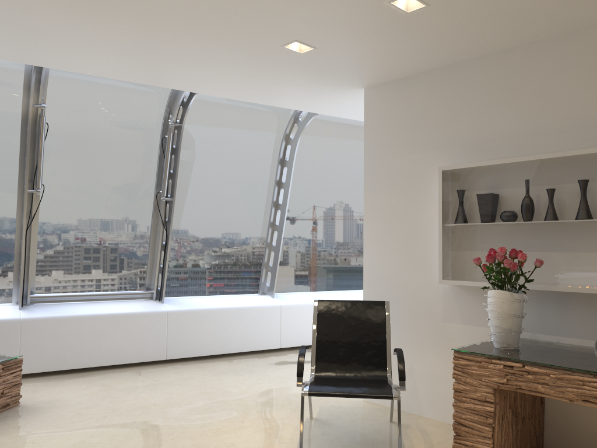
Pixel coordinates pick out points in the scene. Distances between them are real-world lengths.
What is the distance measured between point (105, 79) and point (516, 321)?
4590 millimetres

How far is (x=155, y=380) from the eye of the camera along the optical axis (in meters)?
5.37

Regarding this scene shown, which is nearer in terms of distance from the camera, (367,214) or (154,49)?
(154,49)

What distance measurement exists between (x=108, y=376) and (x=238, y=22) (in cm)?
396

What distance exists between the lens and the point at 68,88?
5420mm

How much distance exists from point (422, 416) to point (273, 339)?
2.91m

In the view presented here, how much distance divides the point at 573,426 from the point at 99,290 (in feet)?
16.7

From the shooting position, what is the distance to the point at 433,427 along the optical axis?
13.2 ft

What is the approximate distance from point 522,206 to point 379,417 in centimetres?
204

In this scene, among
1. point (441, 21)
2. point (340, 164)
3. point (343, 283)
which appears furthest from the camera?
point (343, 283)

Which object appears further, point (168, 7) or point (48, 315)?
point (48, 315)

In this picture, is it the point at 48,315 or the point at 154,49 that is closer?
the point at 154,49

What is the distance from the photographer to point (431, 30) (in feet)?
11.8

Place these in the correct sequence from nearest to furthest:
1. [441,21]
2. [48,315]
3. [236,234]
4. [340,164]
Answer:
[441,21] → [48,315] → [236,234] → [340,164]

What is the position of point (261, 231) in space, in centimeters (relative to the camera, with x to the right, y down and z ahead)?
(-51, 10, 713)

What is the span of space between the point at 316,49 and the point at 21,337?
164 inches

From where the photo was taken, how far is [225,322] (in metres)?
6.53

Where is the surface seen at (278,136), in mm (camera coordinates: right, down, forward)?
(-267, -1155, 6851)

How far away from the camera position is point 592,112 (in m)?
3.46

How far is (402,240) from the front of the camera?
451 centimetres

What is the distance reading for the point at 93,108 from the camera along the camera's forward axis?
5657mm

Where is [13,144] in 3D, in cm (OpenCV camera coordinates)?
(-298, -83, 542)

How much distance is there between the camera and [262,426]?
4019mm
